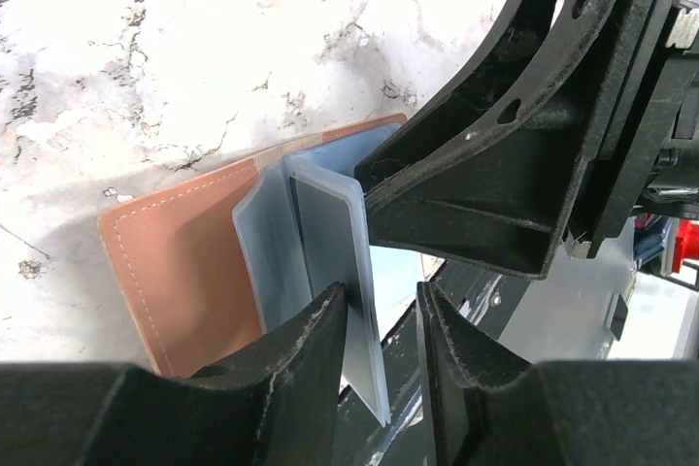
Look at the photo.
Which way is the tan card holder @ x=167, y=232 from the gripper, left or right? Left.
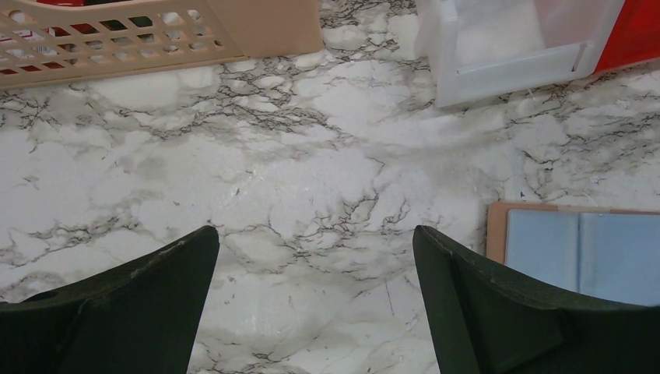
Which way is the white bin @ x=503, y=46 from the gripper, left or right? Right.
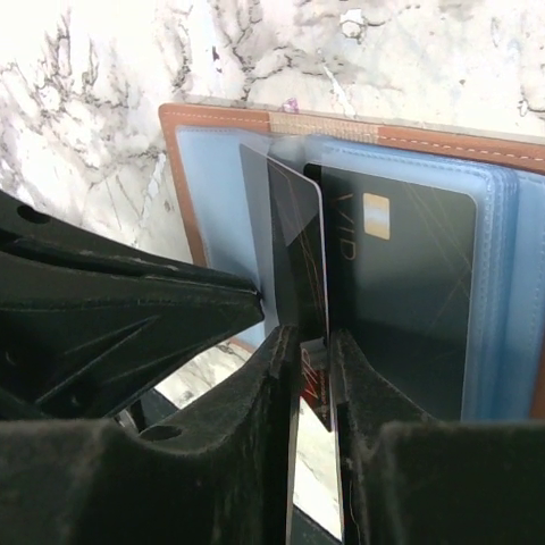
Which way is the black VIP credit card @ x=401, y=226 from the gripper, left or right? Right.
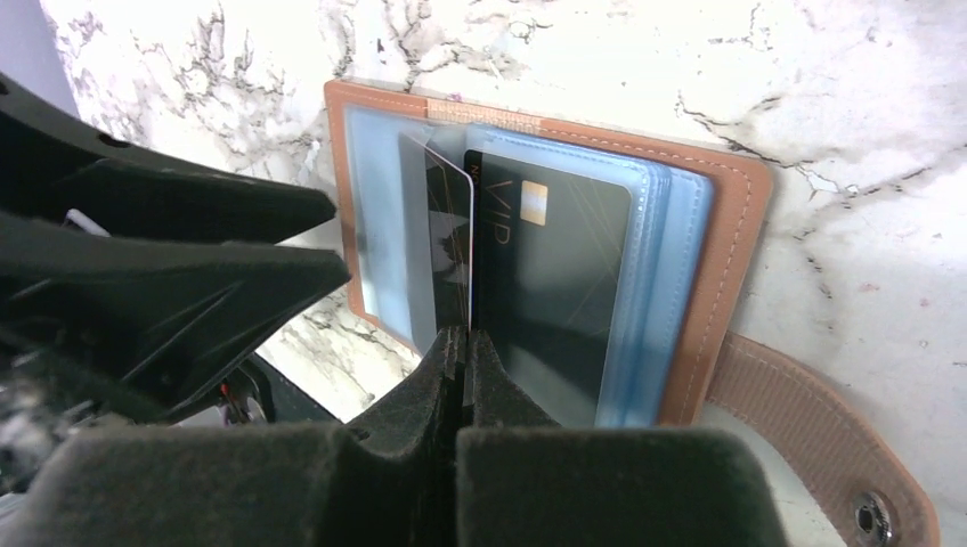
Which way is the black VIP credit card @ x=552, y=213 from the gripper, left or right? Right.
